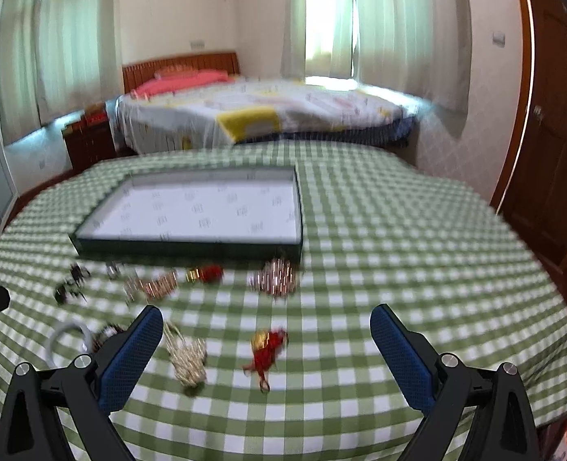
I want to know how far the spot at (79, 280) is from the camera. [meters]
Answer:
0.247 meters
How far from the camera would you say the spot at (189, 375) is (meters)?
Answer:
0.168 meters
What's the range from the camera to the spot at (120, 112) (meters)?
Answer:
1.711 meters
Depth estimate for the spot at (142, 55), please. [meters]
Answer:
1.812 meters
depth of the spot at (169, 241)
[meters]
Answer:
0.266 meters
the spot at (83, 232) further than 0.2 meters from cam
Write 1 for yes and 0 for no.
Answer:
1
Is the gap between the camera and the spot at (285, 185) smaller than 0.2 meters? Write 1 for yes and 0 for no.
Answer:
0
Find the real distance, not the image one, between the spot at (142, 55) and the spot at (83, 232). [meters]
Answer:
2.613 meters
